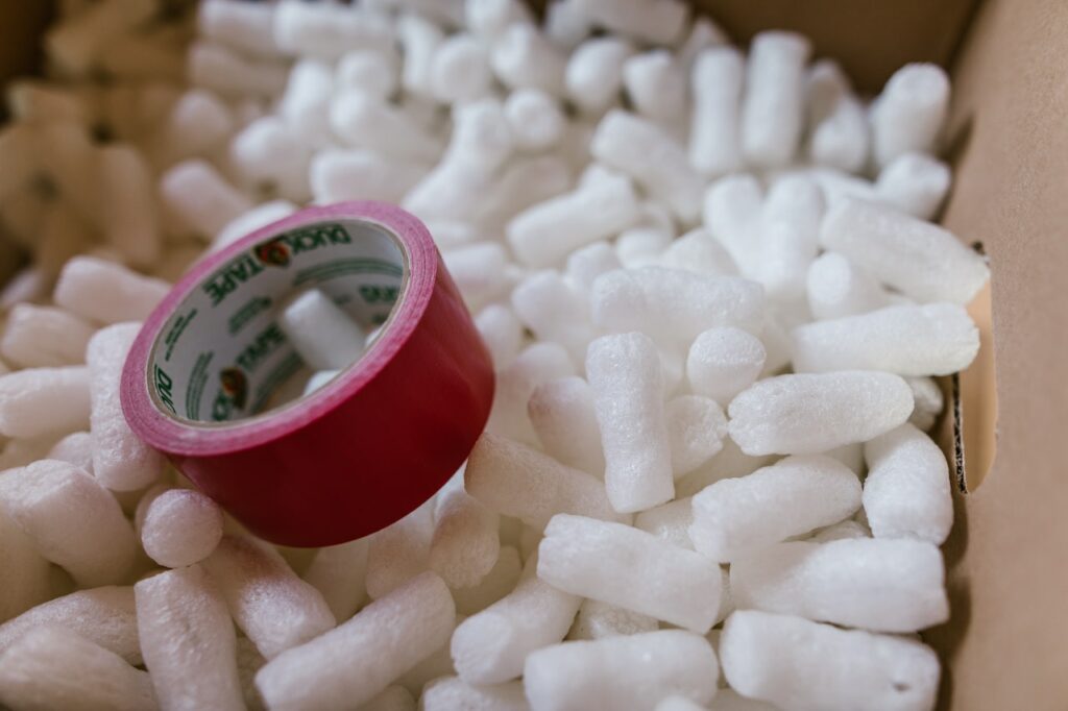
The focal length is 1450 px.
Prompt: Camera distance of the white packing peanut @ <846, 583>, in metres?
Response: About 0.339m.

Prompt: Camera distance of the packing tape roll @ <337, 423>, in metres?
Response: About 0.340m.

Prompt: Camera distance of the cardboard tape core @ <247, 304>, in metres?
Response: About 0.400m.

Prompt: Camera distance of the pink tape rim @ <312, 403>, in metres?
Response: About 0.341m.

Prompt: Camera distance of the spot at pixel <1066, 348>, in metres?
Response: About 0.321m.

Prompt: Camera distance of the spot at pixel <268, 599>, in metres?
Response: About 0.354m.

